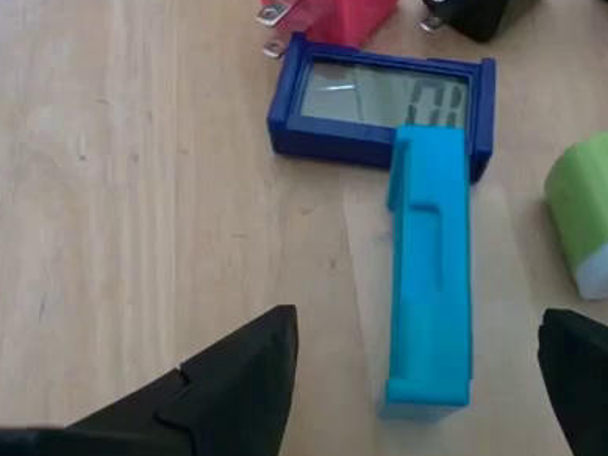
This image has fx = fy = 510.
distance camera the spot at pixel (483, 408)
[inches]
It's roughly 4.7 inches from the lens.
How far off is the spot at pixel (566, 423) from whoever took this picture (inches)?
The camera is 3.5 inches from the spot at pixel (566, 423).
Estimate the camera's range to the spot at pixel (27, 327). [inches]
Depth: 5.4 inches.
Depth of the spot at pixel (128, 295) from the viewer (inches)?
Its depth is about 5.5 inches.
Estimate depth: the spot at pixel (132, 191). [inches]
Depth: 6.1 inches.
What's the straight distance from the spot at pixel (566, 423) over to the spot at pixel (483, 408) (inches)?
~1.3 inches
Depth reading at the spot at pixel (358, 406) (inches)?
4.8 inches from the camera.
